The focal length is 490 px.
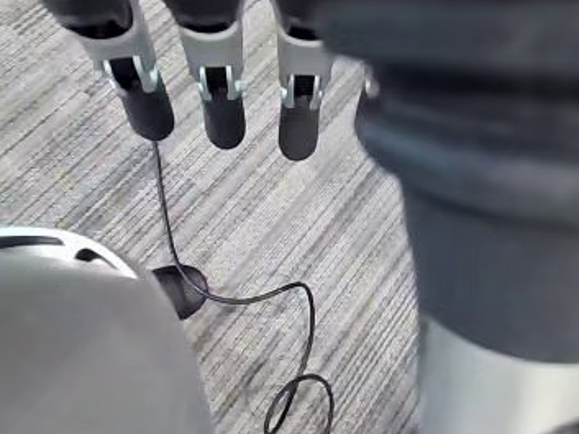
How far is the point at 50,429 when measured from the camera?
15.7cm

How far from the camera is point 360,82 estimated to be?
26.62 inches

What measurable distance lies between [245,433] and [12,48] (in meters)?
0.509

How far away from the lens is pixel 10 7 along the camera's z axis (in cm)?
59.7

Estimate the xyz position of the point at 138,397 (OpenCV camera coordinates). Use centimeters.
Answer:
(-5.9, 7.0, 19.2)

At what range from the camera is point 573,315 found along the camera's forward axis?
0.232ft

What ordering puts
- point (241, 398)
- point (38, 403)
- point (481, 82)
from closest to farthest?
point (481, 82) < point (38, 403) < point (241, 398)

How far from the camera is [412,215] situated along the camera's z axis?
7.4 cm

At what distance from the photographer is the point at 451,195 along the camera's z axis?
0.211 ft

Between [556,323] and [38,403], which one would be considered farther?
[38,403]

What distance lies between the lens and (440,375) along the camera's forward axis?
0.090 metres

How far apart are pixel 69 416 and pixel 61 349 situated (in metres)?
0.024

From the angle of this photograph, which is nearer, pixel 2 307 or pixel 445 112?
pixel 445 112

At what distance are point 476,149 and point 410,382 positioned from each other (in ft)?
1.894

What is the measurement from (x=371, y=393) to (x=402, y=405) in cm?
4.1

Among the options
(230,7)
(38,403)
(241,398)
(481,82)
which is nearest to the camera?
(481,82)

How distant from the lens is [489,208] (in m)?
0.063

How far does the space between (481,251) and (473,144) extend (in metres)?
0.016

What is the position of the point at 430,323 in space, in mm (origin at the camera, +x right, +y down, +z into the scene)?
(24, 19, 85)

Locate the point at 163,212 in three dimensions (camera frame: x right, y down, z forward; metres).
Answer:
(-0.146, -0.005, 0.575)

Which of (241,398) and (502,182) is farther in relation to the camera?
(241,398)

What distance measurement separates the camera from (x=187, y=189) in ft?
1.931
